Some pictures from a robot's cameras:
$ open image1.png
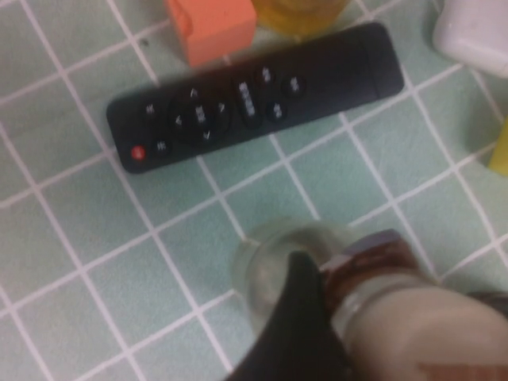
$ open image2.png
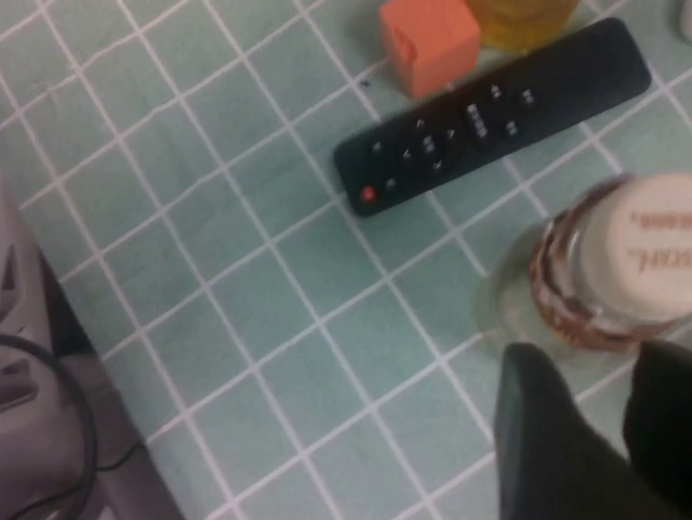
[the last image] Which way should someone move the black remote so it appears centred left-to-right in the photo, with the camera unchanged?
Left.

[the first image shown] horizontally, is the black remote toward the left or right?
Left.

